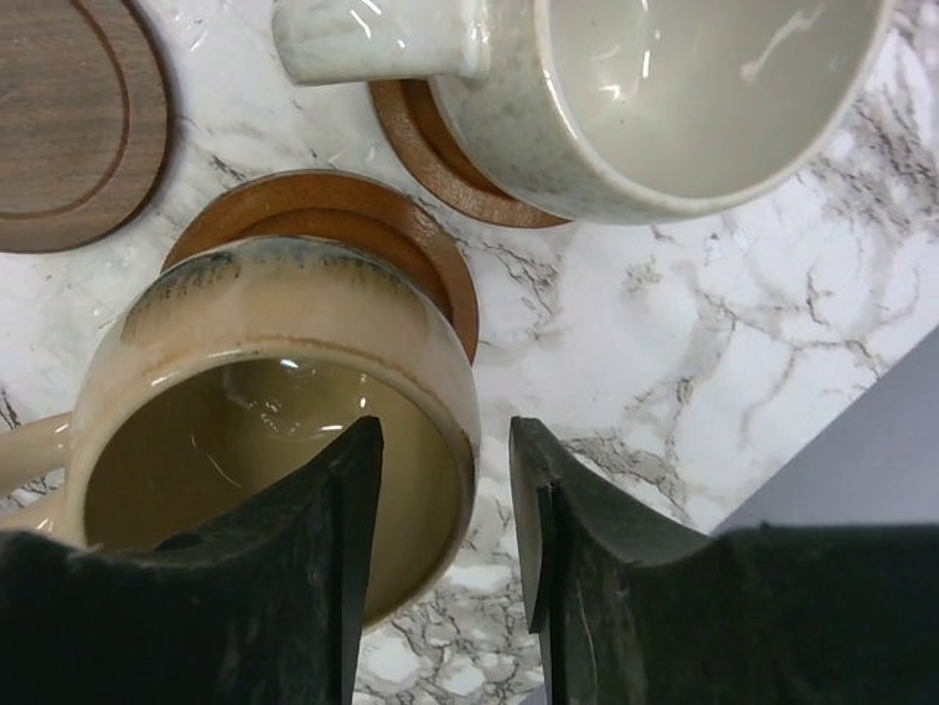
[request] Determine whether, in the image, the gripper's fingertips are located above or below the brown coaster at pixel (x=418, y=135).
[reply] below
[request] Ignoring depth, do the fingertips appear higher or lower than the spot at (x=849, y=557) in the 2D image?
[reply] higher
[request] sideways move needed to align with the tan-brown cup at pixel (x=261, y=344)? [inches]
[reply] 1.3 inches left
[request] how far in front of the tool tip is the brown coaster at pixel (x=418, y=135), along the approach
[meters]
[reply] 0.089 meters
